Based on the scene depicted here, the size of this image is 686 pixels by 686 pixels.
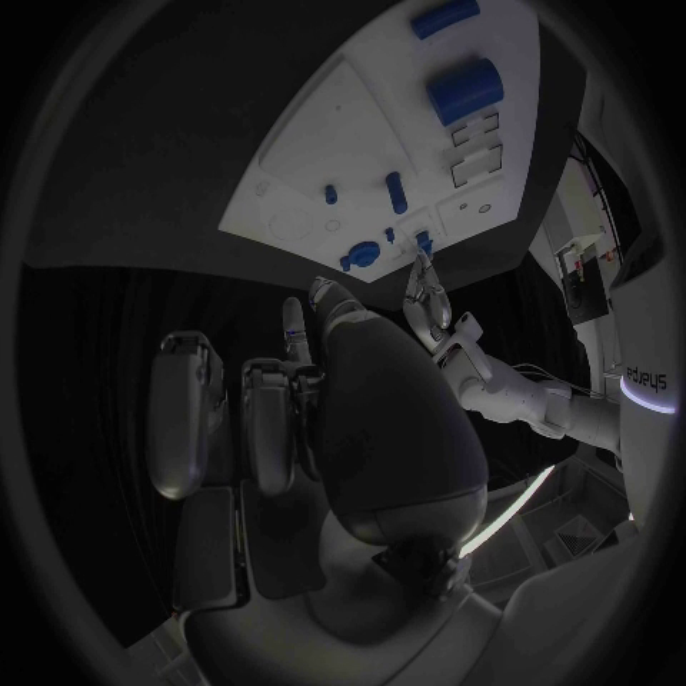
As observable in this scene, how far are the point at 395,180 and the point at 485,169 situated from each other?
12.6 cm

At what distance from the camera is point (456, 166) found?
0.156 meters

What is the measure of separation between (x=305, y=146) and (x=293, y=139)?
0.041ft

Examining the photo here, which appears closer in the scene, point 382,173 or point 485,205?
point 382,173

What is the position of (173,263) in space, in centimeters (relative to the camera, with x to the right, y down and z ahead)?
(-27.9, -10.6, 24.2)

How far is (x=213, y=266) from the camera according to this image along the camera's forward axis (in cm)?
29.2

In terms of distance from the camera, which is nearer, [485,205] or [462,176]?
[462,176]

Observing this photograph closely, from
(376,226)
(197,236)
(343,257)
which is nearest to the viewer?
(197,236)

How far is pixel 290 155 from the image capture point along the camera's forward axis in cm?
14.0

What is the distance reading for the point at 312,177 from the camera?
0.170 m

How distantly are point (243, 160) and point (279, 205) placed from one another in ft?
0.221

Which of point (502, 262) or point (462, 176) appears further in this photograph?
point (502, 262)

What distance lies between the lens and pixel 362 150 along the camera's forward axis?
0.148 m

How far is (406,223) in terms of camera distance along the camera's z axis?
0.906 feet

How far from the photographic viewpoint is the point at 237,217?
208 mm

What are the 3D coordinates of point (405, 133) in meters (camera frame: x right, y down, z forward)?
(0.067, -0.168, 0.142)

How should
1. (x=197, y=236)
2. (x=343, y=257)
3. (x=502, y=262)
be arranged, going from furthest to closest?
(x=502, y=262)
(x=343, y=257)
(x=197, y=236)

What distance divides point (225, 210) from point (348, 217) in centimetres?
17.1

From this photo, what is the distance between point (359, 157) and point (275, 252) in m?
0.202

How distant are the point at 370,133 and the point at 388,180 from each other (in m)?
0.056

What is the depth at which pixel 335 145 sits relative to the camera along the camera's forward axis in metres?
0.139

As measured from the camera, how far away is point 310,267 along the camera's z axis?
1.273ft

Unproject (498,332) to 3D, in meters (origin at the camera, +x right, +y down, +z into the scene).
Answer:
(0.988, -0.048, 0.945)
